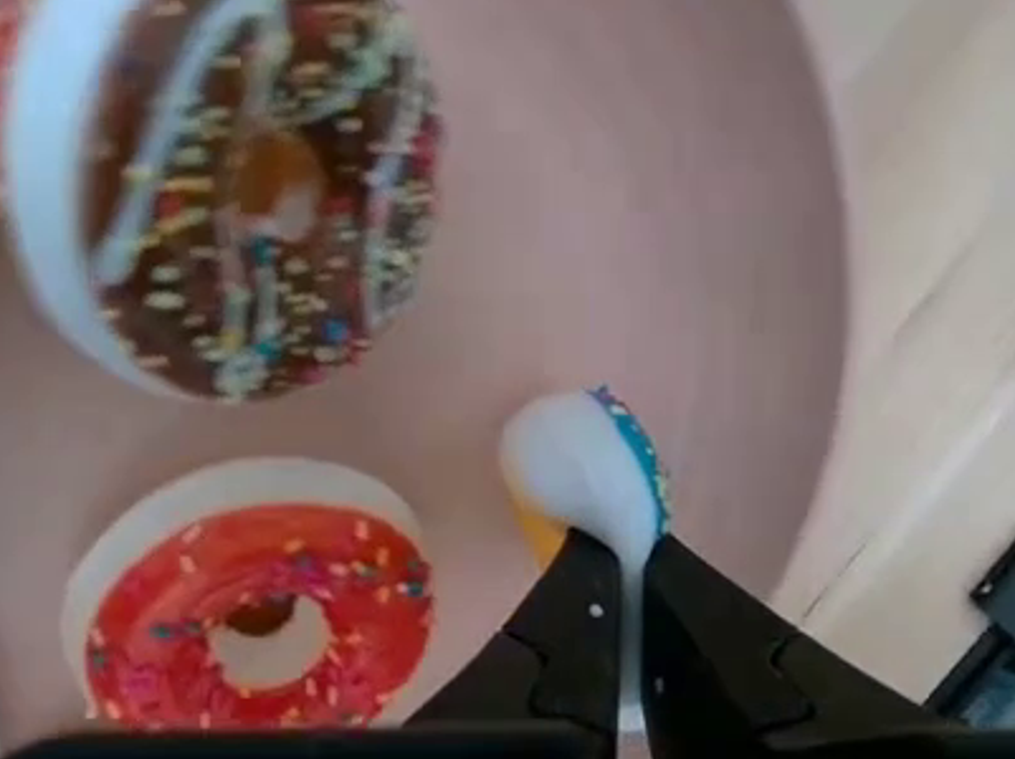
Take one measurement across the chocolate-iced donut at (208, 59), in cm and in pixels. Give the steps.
Real size ≈ 4.2 cm
Edges: (11, 185), (431, 185)
Apparent size = 431 - 11 = 420 px
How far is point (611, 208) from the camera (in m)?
0.125
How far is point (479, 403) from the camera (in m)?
0.127
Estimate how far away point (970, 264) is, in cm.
16.2
